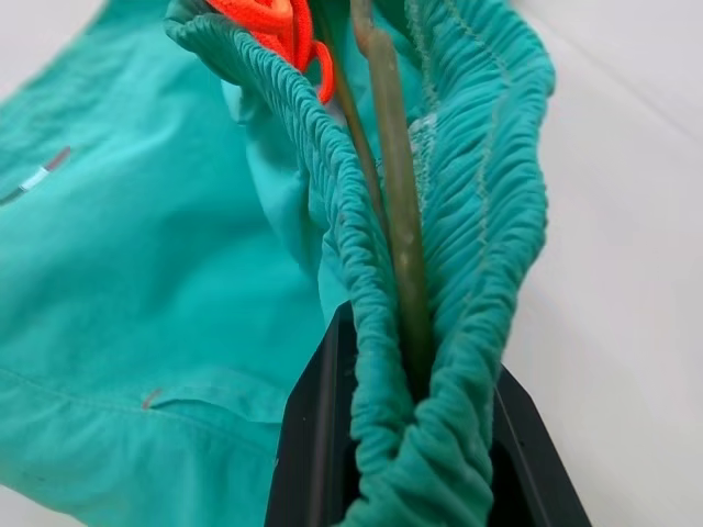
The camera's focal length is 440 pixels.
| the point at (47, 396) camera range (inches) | 5.8 |
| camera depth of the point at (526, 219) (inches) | 2.5 |
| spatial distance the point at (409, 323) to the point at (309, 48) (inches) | 3.3 |
